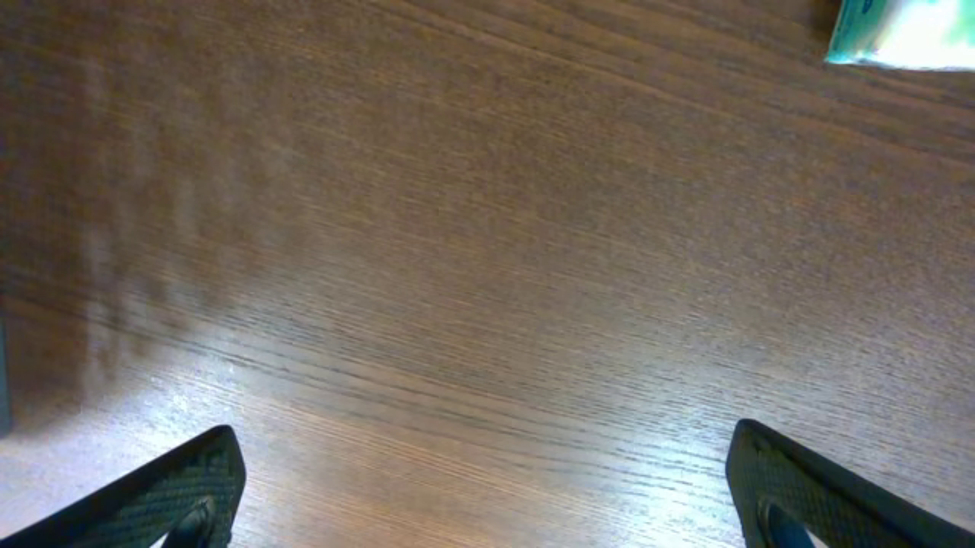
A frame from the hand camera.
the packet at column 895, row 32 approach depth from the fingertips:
0.07 m
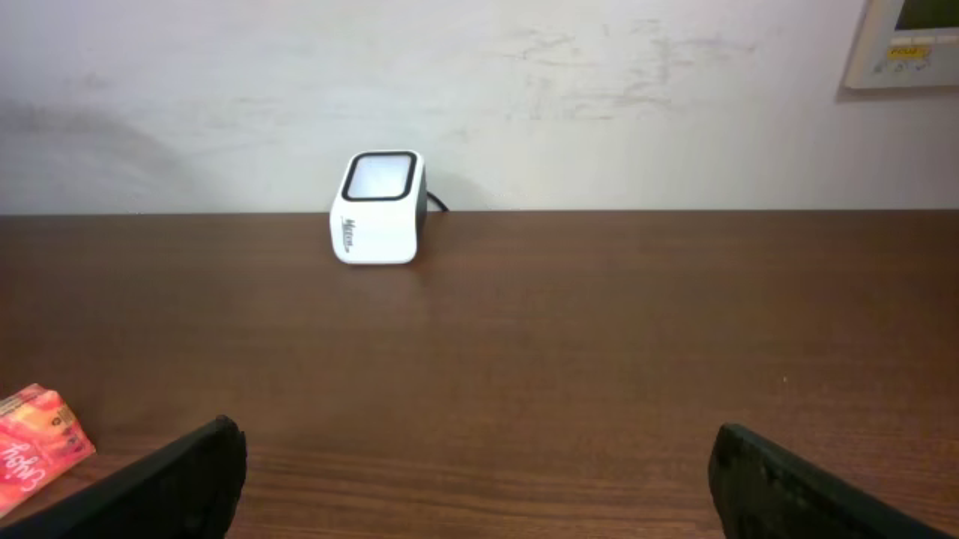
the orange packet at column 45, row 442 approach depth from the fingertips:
0.14 m
